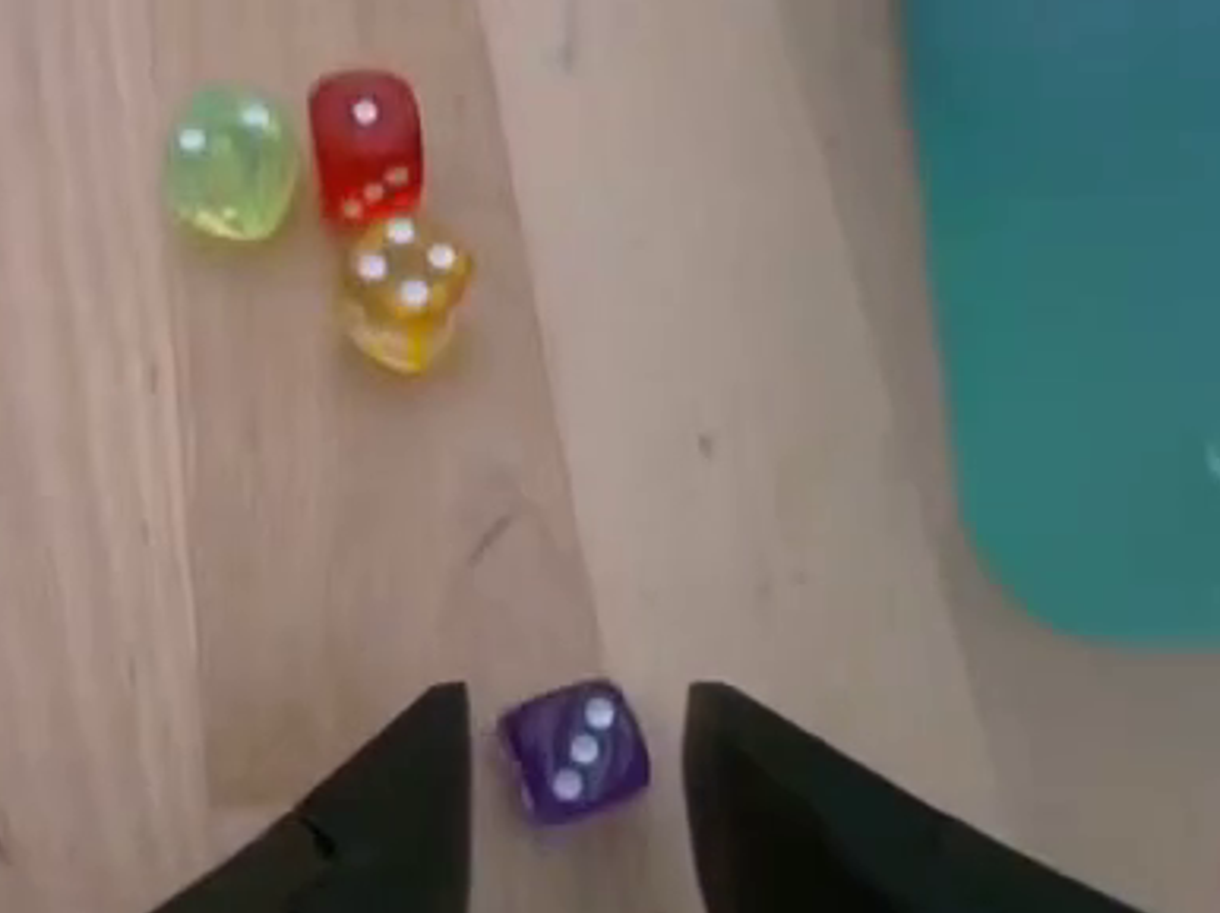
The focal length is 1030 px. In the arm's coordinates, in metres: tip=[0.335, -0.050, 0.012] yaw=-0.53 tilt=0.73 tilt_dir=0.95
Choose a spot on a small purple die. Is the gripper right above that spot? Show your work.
Small purple die: pixel (573, 756)
Going straight down, the gripper lands at: (567, 740)
Gap right in the picture ~ 0.001 m
Gap up in the picture ~ -0.002 m
Picture right, in the arm's axes = (cos(yaw), sin(yaw)) = (cos(-0.53), sin(-0.53)) = (0.863, -0.506)
Picture up, in the arm's axes = (-sin(yaw), cos(yaw)) = (0.506, 0.863)
Move = gap right * picture right + gap up * picture up = 0.001 * (0.863, -0.506) + (-0.002) * (0.506, 0.863) = (0.000, -0.002) m
Goal = tip + move = (0.335, -0.050) + (0.000, -0.002) = (0.335, -0.052) m
Distance to move = sqrt(0.000**2 + (-0.002)**2) = 0.002 m
Lined up (within 0.02 m)? 0.002 < 0.02, so yes
